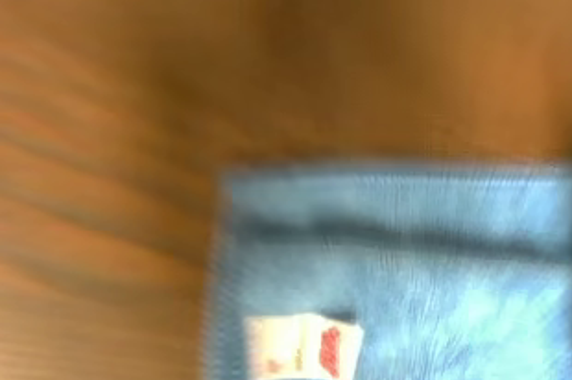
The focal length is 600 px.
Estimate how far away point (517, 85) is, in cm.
23.6
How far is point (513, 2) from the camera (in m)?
0.23
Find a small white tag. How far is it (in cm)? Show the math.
Pixel: (303, 345)
Opposite edges: (248, 345), (356, 354)
Size in pixels = sqrt((356 - 248)**2 + (354 - 345)**2) = 108 px
True size ~ 3.5 cm
Depth = focal length * true size / size in pixels = 600 * 3.5 / 108 = 19.4 cm
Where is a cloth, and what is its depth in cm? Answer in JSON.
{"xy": [524, 279], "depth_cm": 22.2}
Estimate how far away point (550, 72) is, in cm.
24.3
